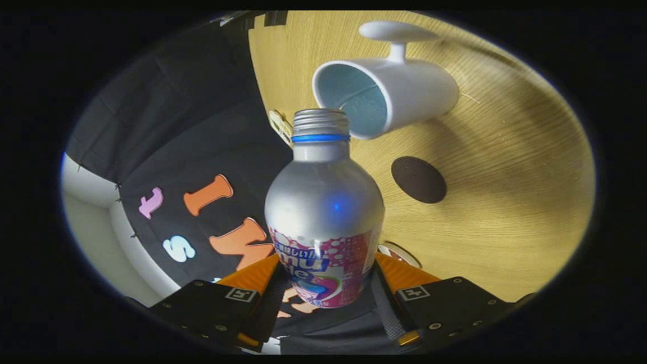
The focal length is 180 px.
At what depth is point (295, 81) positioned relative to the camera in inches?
13.30

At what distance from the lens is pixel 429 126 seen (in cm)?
16.5

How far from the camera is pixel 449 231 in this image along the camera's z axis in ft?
0.711

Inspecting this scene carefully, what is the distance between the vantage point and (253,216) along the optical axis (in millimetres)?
708

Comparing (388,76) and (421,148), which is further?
(421,148)

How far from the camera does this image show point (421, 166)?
0.210 metres

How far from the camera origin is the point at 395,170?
26.1 cm

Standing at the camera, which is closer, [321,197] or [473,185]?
[321,197]

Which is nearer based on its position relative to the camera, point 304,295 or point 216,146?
point 304,295

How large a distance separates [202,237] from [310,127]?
0.813 meters

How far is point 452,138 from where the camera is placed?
0.147m

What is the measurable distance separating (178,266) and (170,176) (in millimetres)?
492

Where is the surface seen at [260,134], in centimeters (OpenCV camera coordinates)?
(-28.5, -25.2, 78.2)

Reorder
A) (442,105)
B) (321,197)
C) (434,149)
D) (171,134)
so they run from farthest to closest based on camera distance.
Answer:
(171,134), (434,149), (442,105), (321,197)

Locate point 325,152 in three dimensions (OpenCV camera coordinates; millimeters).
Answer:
(1, -16, 87)

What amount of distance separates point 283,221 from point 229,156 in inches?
30.59

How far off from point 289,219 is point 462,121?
0.172 m

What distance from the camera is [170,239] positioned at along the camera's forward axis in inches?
23.27

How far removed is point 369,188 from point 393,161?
0.610 feet

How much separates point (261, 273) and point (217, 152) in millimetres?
793

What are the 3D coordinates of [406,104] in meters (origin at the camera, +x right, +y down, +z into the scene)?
(0.049, -0.053, 0.093)

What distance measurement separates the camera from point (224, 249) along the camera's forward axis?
2.123 feet

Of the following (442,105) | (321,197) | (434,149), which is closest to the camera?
(321,197)
